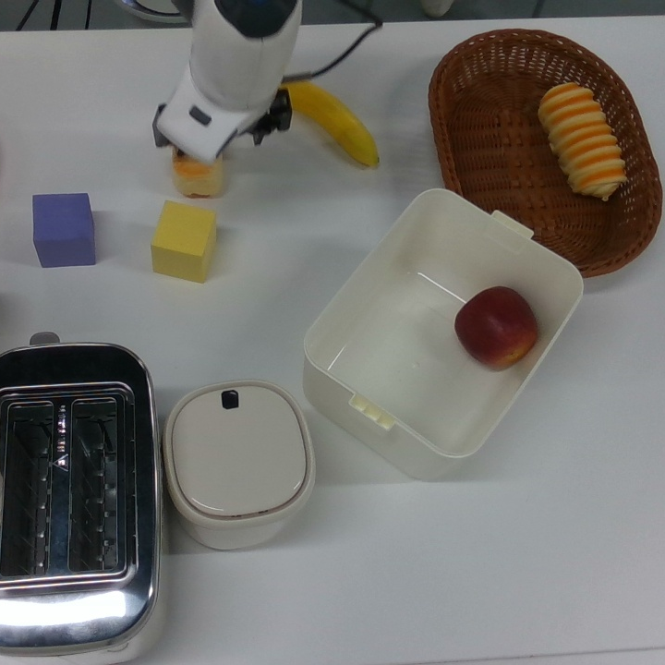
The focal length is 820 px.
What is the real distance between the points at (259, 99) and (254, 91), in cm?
1.4
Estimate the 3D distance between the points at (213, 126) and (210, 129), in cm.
0.4
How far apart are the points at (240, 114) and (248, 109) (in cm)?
1.0
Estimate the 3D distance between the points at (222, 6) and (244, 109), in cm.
14.1
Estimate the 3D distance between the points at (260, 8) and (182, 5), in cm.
10.3
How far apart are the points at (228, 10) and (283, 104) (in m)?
0.256
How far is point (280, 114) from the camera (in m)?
0.884
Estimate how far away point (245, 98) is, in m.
0.740
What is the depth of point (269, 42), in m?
0.646
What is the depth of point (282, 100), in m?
0.879
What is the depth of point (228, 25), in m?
0.634
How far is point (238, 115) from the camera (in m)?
0.761
